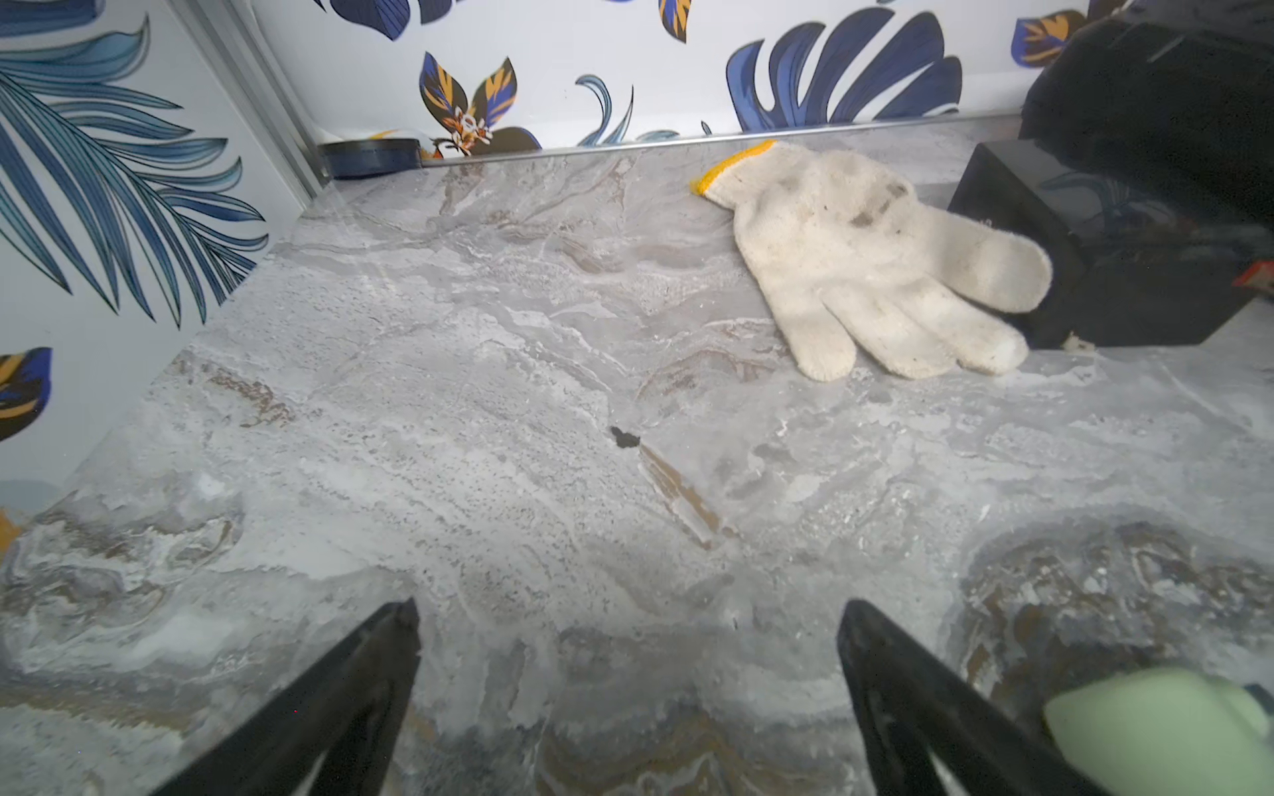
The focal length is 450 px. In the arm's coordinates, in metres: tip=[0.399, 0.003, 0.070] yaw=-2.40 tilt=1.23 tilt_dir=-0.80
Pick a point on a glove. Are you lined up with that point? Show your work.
Glove: pixel (869, 276)
Where the gripper would land, going straight down: (643, 688)
Offset right in the image ≈ 0.123 m
Offset up in the image ≈ 0.164 m
Image right, in the arm's axes = (cos(yaw), sin(yaw)) = (cos(-2.40), sin(-2.40)) = (-0.737, -0.675)
Image up, in the arm's axes = (-sin(yaw), cos(yaw)) = (0.675, -0.737)
Move = offset right × image right + offset up × image up = 0.123 × (-0.737, -0.675) + 0.164 × (0.675, -0.737) = (0.020, -0.204) m
New position = tip + move = (0.399, 0.003) + (0.020, -0.204) = (0.419, -0.201) m
Distance to move = √(0.020² + (-0.204)²) = 0.205 m
Lined up (within 0.02 m)? 0.205 ≥ 0.02, so no
